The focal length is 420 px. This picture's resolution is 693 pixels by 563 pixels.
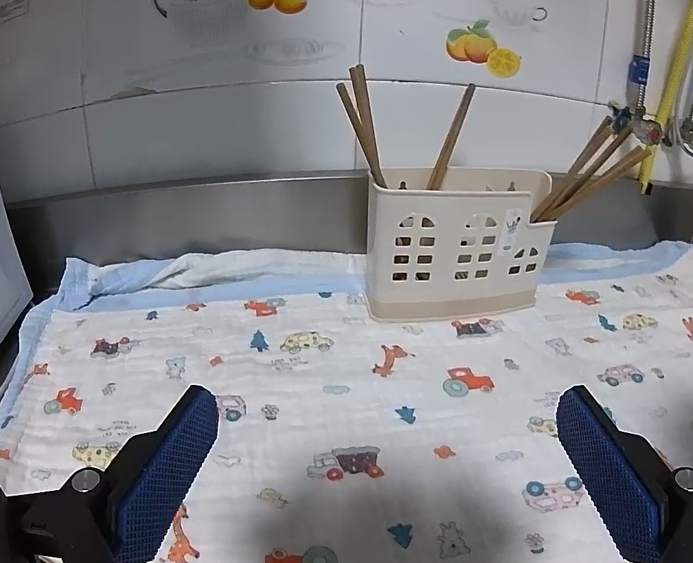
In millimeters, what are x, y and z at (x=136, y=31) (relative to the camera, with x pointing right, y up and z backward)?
(-241, 272, -368)

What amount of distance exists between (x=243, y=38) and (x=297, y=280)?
0.920 feet

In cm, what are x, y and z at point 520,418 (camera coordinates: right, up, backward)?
(14.2, -11.5, -31.5)

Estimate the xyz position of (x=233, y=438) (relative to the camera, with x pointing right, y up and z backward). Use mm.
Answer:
(-89, -120, -303)

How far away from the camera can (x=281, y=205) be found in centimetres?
47.4

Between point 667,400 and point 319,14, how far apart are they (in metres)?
0.535

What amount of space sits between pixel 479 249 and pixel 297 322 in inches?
7.69

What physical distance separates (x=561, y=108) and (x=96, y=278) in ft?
2.076

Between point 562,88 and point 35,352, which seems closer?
point 35,352

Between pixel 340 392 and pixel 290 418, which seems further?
pixel 340 392

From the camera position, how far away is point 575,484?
0.256m

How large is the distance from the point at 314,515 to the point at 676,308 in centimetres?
50.0

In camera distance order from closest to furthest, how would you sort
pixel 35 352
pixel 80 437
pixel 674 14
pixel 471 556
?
pixel 471 556 < pixel 80 437 < pixel 35 352 < pixel 674 14

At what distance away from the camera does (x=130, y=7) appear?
351 millimetres

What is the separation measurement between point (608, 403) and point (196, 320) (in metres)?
0.410

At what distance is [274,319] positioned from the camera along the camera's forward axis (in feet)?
1.415

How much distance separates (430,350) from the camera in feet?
1.282

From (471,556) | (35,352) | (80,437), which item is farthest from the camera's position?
(35,352)

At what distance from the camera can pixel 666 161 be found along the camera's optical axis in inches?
20.90

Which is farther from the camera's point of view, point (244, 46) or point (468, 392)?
point (244, 46)

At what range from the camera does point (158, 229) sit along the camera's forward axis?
0.468 metres

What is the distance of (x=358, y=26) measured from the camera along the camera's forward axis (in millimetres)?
403

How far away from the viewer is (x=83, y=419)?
302 millimetres
